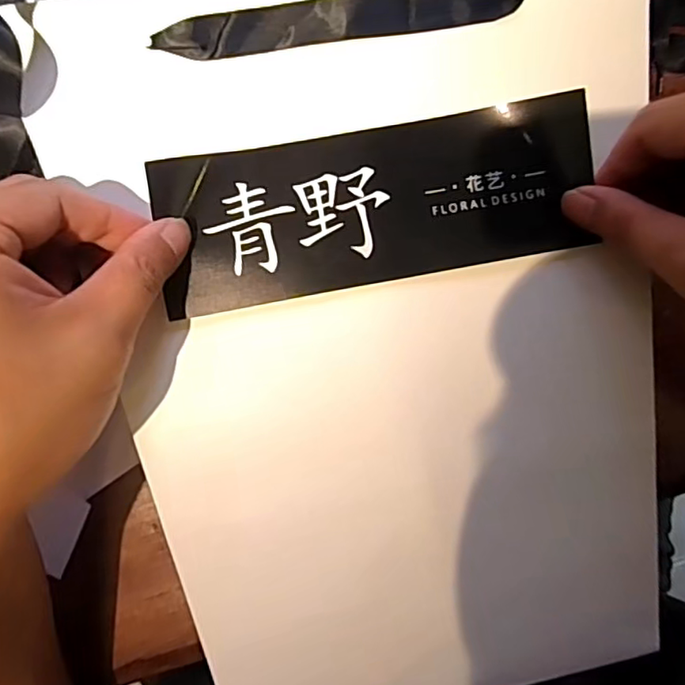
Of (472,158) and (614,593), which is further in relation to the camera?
(614,593)

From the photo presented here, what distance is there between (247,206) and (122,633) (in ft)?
0.766

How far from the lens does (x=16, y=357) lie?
0.195 m

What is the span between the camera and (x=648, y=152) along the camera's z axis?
22.1cm

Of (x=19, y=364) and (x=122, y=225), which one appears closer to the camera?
(x=19, y=364)

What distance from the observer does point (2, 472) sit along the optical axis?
199mm

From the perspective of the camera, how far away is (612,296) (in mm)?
265

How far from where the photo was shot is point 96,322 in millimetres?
211

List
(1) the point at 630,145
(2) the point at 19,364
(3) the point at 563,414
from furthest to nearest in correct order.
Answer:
(3) the point at 563,414 > (1) the point at 630,145 > (2) the point at 19,364

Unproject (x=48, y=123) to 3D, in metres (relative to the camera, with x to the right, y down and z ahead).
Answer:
(-0.127, -0.097, 0.256)

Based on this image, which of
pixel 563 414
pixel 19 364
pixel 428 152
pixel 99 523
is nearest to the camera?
pixel 19 364

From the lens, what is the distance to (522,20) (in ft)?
0.806

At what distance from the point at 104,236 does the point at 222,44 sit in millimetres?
101

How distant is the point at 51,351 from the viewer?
200 millimetres

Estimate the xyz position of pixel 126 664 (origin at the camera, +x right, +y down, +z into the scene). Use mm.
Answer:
(-111, 166, 330)

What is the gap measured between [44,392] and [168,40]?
0.159 meters

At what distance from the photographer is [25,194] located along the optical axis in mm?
206

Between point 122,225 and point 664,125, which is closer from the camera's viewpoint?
point 664,125

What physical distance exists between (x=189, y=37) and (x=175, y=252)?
0.320 ft

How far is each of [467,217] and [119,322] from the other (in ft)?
0.500

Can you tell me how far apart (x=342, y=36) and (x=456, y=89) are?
0.189 feet

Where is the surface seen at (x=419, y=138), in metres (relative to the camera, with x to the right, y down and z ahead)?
(0.036, -0.095, 0.254)

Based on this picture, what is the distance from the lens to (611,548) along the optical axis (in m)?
0.283
